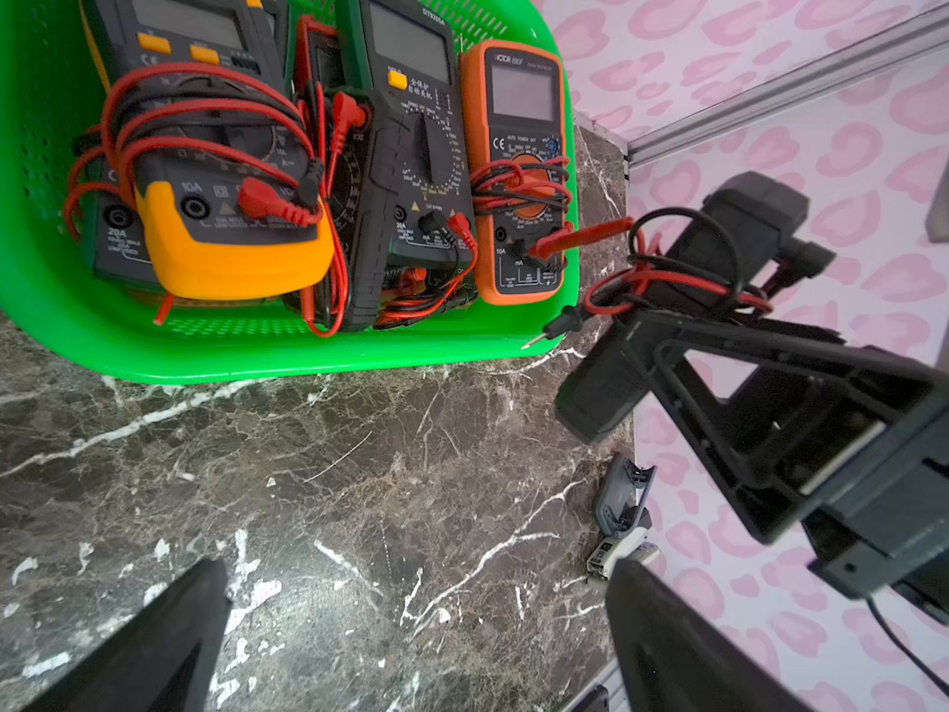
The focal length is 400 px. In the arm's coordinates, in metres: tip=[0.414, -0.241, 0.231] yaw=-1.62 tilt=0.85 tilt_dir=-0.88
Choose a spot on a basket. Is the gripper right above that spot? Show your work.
Basket: pixel (21, 90)
Spot straight below the gripper: (205, 457)
Gap right in the picture ≈ -0.085 m
Gap up in the picture ≈ 0.149 m
Picture right, in the arm's axes = (cos(yaw), sin(yaw)) = (cos(-1.62), sin(-1.62)) = (-0.049, -0.999)
Picture up, in the arm's axes = (-sin(yaw), cos(yaw)) = (0.999, -0.049)
Move = gap right × picture right + gap up × picture up = -0.085 × (-0.049, -0.999) + 0.149 × (0.999, -0.049) = (0.153, 0.078) m
New position = tip + move = (0.414, -0.241) + (0.153, 0.078) = (0.567, -0.163) m
Distance to move = √(0.153² + 0.078²) = 0.172 m
Lined up (within 0.02 m)? 0.172 ≥ 0.02, so no
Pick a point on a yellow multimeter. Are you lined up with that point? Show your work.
Yellow multimeter: pixel (226, 256)
Spot straight below the gripper: (205, 457)
Gap right in the picture ≈ -0.026 m, ignoring height (the point only appears right of the landing spot because of the viewpoint)
Gap up in the picture ≈ 0.086 m
Picture right, in the arm's axes = (cos(yaw), sin(yaw)) = (cos(-1.62), sin(-1.62)) = (-0.049, -0.999)
Picture up, in the arm's axes = (-sin(yaw), cos(yaw)) = (0.999, -0.049)
Move = gap right × picture right + gap up × picture up = -0.026 × (-0.049, -0.999) + 0.086 × (0.999, -0.049) = (0.087, 0.022) m
New position = tip + move = (0.414, -0.241) + (0.087, 0.022) = (0.501, -0.219) m
Distance to move = √(0.087² + 0.022²) = 0.090 m
Lined up (within 0.02 m)? 0.090 ≥ 0.02, so no
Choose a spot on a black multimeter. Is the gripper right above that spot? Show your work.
Black multimeter: pixel (397, 40)
Spot straight below the gripper: (205, 457)
Gap right in the picture ≈ 0.084 m
Gap up in the picture ≈ 0.250 m
Picture right, in the arm's axes = (cos(yaw), sin(yaw)) = (cos(-1.62), sin(-1.62)) = (-0.049, -0.999)
Picture up, in the arm's axes = (-sin(yaw), cos(yaw)) = (0.999, -0.049)
Move = gap right × picture right + gap up × picture up = 0.084 × (-0.049, -0.999) + 0.250 × (0.999, -0.049) = (0.246, -0.096) m
New position = tip + move = (0.414, -0.241) + (0.246, -0.096) = (0.660, -0.337) m
Distance to move = √(0.246² + (-0.096)²) = 0.264 m
Lined up (within 0.02 m)? 0.264 ≥ 0.02, so no
